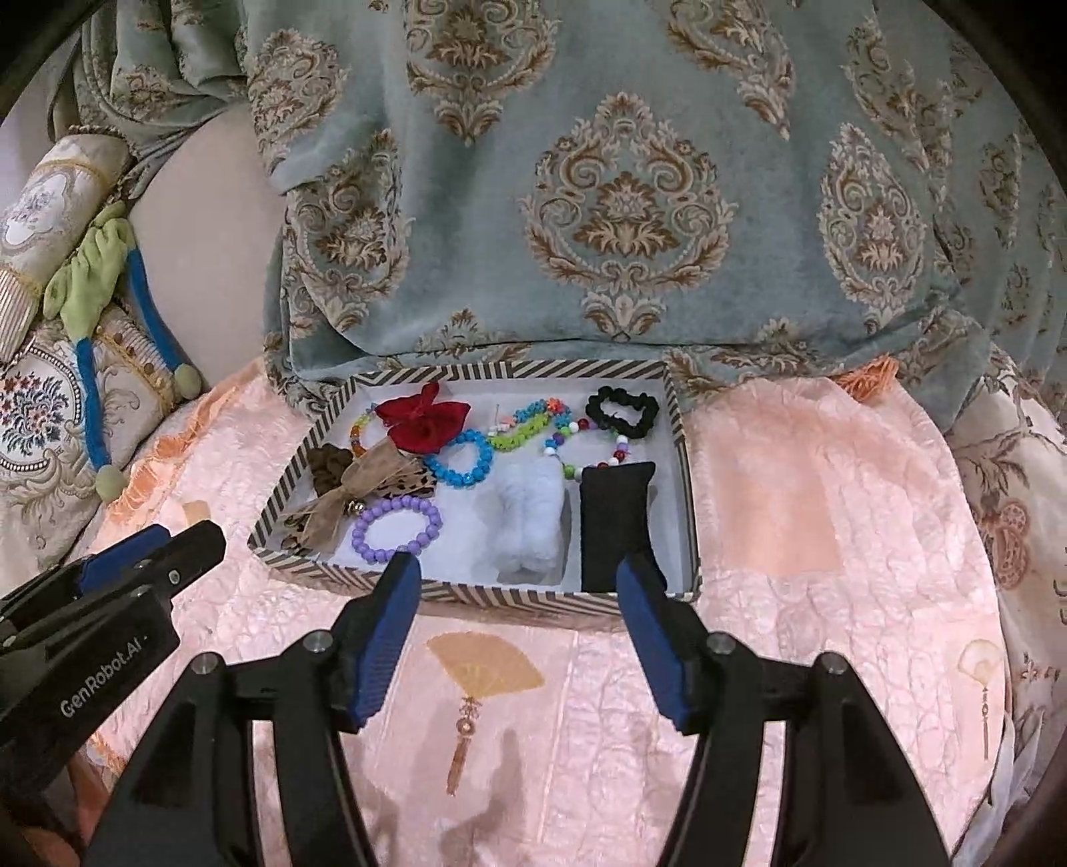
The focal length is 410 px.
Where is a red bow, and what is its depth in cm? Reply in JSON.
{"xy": [423, 414], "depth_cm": 36.9}
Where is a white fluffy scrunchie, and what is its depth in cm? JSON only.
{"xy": [529, 521], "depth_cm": 25.1}
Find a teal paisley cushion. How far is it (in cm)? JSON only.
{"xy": [600, 167], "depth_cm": 32.2}
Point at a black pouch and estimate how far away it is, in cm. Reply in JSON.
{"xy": [614, 526], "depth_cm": 24.6}
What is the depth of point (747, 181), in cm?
27.3
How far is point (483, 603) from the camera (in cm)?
24.1
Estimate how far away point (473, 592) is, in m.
0.230
